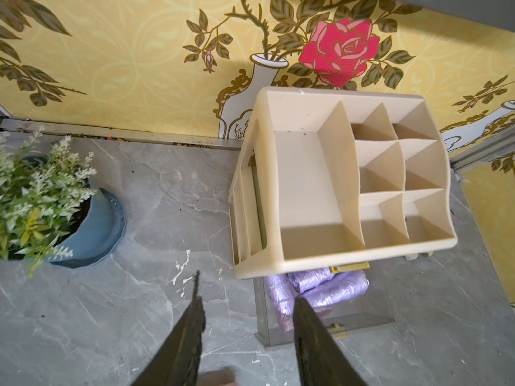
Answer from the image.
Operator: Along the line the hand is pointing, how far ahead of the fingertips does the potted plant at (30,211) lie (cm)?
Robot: 12.6 cm
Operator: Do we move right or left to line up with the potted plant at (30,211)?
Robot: Left
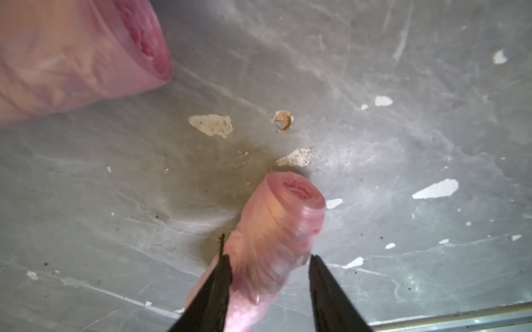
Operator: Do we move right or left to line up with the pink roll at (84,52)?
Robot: Left
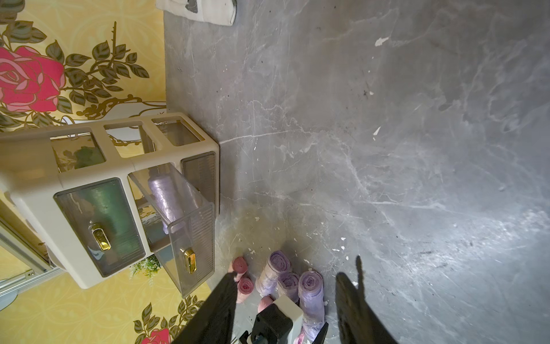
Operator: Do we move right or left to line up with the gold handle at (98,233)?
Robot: Left
